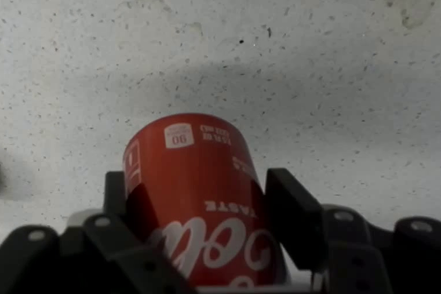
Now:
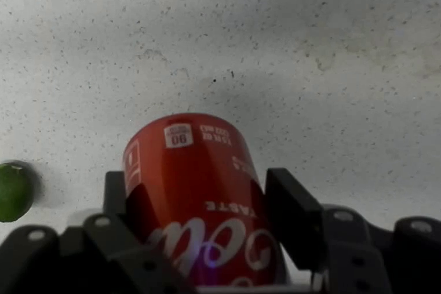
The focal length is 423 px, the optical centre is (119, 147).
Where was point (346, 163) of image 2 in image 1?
[413, 156]
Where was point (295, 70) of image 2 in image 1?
[367, 27]
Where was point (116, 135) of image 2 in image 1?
[97, 116]
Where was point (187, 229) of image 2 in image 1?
moved
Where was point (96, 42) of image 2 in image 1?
out of view
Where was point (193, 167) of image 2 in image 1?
moved
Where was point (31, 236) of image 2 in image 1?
on the gripper
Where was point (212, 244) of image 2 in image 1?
moved
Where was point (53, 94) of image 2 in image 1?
[3, 59]
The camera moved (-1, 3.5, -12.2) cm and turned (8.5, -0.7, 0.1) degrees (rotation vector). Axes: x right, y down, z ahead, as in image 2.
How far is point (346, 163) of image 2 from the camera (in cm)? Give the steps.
In image 1: (413, 156)
Lens distortion: small
Without the rotation = (413, 156) rotated by (-8.5, 0.7, -0.1) degrees = (425, 219)
Shift in x = 425 - 346 = 79 px
Pixels from centre = 425 - 119 = 306 px
Depth = (focal length · move right - pixels from centre · move ahead) / shift = (423 · (-1) - 306 · (-12.2)) / 79 = (-423 - (-3733.2)) / 79 = 3310.2 / 79 = 41.9 cm
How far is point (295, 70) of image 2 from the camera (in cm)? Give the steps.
In image 1: (367, 27)
Lens distortion: small
Without the rotation = (367, 27) rotated by (-8.5, 0.7, -0.1) degrees = (366, 92)
Shift in x = 366 - 295 = 71 px
Pixels from centre = 366 - 119 = 247 px
Depth = (focal length · move right - pixels from centre · move ahead) / shift = (423 · (-1) - 247 · (-12.2)) / 71 = (-423 - (-3013.4)) / 71 = 2590.4 / 71 = 36.5 cm
